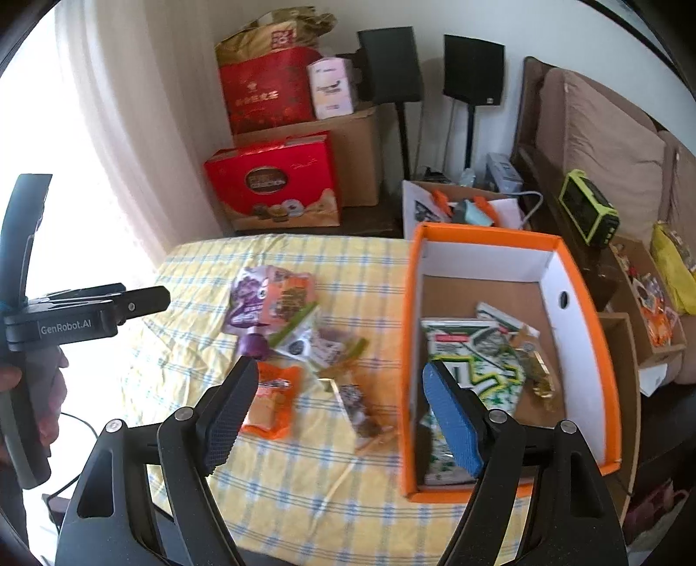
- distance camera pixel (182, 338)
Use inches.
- around 11.8 inches
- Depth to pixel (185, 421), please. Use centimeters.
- around 6.4 centimeters
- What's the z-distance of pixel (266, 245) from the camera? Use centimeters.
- around 38.4 centimeters
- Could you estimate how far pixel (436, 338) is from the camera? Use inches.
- around 8.6 inches
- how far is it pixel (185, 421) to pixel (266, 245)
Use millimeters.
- around 343 millimeters
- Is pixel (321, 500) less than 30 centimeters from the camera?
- yes
